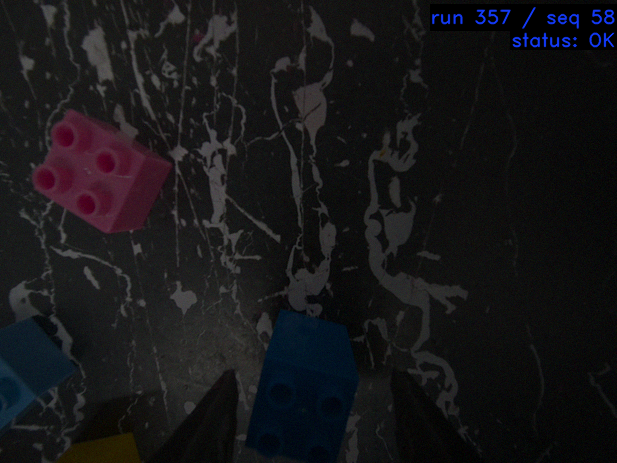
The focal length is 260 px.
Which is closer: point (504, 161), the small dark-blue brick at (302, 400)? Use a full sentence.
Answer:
Checking point (504, 161) against the small dark-blue brick at (302, 400), the one with less depth is the small dark-blue brick at (302, 400).
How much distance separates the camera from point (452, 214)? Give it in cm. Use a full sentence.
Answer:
The distance between the lens and point (452, 214) is 11.5 centimetres.
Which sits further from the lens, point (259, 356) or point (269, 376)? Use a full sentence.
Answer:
Given point (269, 376) and point (259, 356), the farther one from the lens is point (259, 356).
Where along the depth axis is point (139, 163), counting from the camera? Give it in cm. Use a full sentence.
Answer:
From the viewpoint of this photo, point (139, 163) is 9.9 centimetres away.
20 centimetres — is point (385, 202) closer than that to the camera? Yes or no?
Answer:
yes
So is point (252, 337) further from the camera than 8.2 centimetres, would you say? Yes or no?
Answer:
yes
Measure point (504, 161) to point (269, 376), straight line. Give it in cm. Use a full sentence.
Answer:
The 3D distance between point (504, 161) and point (269, 376) comes to 12.6 centimetres.
